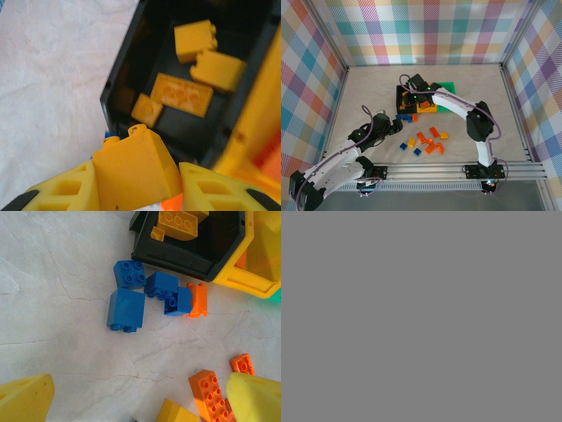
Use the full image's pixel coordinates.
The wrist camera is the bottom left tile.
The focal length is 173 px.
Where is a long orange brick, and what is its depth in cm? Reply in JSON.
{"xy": [210, 393], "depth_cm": 22.1}
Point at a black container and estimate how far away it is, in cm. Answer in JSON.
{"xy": [184, 257], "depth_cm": 20.5}
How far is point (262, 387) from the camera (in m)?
0.07
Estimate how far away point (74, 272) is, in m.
0.20
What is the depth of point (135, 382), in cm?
20.6
